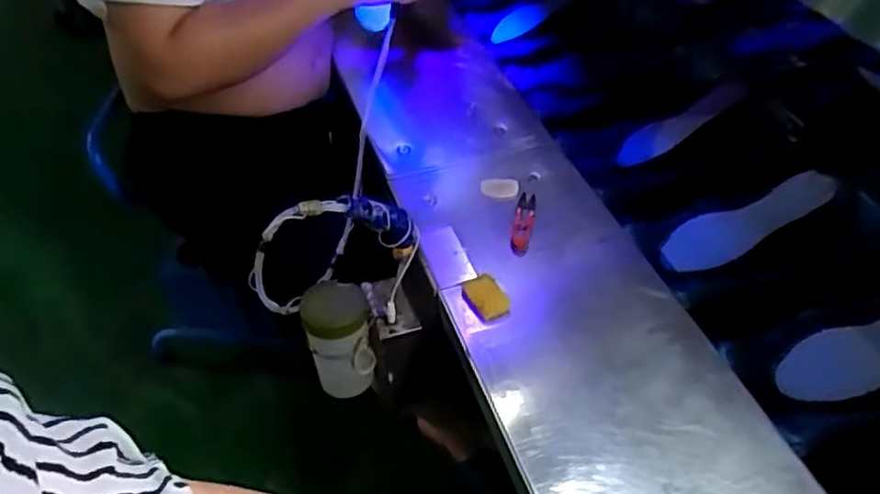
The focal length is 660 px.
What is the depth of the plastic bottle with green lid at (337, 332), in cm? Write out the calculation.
Edges: (324, 281), (357, 395)
Real size ≈ 14.3 cm
Size in pixels = √((357 - 324)² + (395 - 281)²) = 119 px
Distance = focal length × real size / size in pixels = 660 × 14.3 / 119 = 79.3 cm
